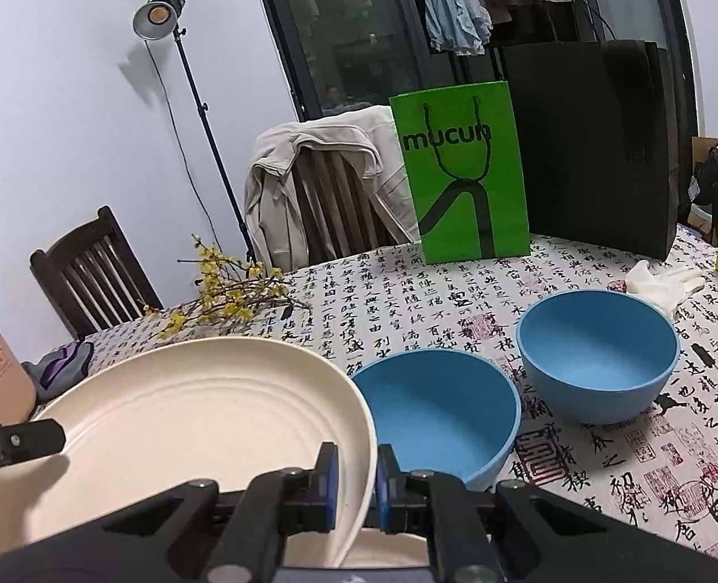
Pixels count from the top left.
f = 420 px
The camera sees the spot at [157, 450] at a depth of 7.2 in.
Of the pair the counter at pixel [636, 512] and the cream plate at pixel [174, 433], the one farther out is the counter.
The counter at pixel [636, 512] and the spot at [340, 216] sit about 50.5 in from each other.
